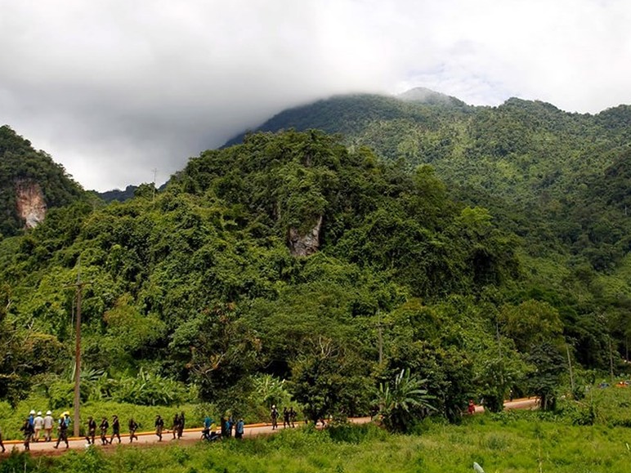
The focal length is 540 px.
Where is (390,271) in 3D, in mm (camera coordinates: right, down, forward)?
(7341, 3452, 52996)

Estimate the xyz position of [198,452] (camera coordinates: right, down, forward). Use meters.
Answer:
(-4.24, 7.84, 19.41)

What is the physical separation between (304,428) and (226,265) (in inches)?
951

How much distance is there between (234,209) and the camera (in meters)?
55.8

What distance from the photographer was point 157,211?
2175 inches

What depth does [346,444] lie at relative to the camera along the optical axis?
2352cm

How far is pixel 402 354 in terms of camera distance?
29.8 m

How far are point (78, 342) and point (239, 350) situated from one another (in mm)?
7428

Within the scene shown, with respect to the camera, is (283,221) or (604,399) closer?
(604,399)

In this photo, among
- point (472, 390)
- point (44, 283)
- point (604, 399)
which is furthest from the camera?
point (44, 283)

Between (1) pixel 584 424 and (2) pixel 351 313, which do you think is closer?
(1) pixel 584 424

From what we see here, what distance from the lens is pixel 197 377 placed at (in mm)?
21392

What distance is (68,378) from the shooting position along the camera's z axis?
33.3 meters

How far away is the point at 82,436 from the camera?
73.3 feet

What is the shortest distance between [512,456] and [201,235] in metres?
33.5

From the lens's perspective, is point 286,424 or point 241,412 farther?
point 286,424

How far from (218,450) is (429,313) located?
29.2 meters

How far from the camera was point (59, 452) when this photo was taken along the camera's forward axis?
709 inches

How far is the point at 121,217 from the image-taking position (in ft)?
179

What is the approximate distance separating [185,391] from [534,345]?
28836mm

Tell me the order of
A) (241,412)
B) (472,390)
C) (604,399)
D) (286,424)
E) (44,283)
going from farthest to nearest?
(44,283)
(604,399)
(472,390)
(286,424)
(241,412)

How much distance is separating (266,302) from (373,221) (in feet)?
57.4

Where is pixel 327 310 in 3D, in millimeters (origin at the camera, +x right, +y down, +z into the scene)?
(939, 5901, 42735)
